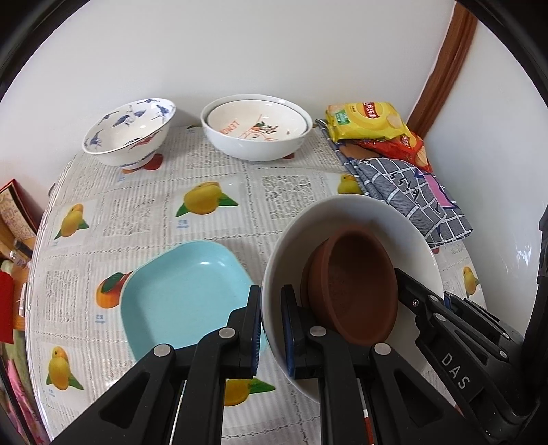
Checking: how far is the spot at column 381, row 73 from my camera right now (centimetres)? 36.1 cm
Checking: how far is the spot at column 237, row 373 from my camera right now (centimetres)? 6.5 cm
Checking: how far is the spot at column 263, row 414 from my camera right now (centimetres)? 16.7 cm
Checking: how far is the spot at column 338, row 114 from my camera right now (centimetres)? 37.6 cm
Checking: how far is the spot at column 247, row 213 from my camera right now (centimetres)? 29.3 cm
